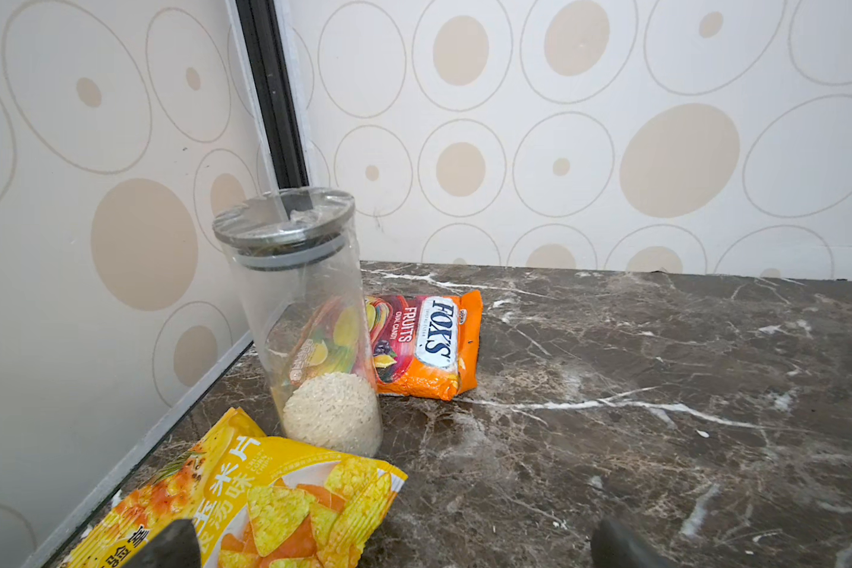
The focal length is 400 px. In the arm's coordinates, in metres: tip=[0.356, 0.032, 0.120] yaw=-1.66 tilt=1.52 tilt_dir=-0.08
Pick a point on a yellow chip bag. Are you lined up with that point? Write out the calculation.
Yellow chip bag: pixel (251, 527)
Where the gripper would land if it went straight down: below the picture
Gap right in the picture ≈ -0.075 m
Gap up in the picture ≈ 0.058 m
Picture right, in the arm's axes = (cos(yaw), sin(yaw)) = (cos(-1.66), sin(-1.66)) = (-0.089, -0.996)
Picture up, in the arm's axes = (-sin(yaw), cos(yaw)) = (0.996, -0.089)
Move = gap right × picture right + gap up × picture up = -0.075 × (-0.089, -0.996) + 0.058 × (0.996, -0.089) = (0.064, 0.070) m
Target = tip + move = (0.356, 0.032) + (0.064, 0.070) = (0.420, 0.102) m
Length of the move = √(0.064² + 0.070²) = 0.095 m
Lined up (within 0.02 m)? 0.095 ≥ 0.02, so no
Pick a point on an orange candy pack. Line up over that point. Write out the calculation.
Orange candy pack: pixel (423, 345)
Where the gripper would land if it went straight down: below the picture
Gap right in the picture ≈ 0.013 m
Gap up in the picture ≈ 0.197 m
Picture right, in the arm's axes = (cos(yaw), sin(yaw)) = (cos(-1.66), sin(-1.66)) = (-0.089, -0.996)
Picture up, in the arm's axes = (-sin(yaw), cos(yaw)) = (0.996, -0.089)
Move = gap right × picture right + gap up × picture up = 0.013 × (-0.089, -0.996) + 0.197 × (0.996, -0.089) = (0.195, -0.030) m
Target = tip + move = (0.356, 0.032) + (0.195, -0.030) = (0.551, 0.002) m
Length of the move = √(0.195² + (-0.030)²) = 0.197 m
Lined up before the move (within 0.02 m)? 0.197 ≥ 0.02, so no
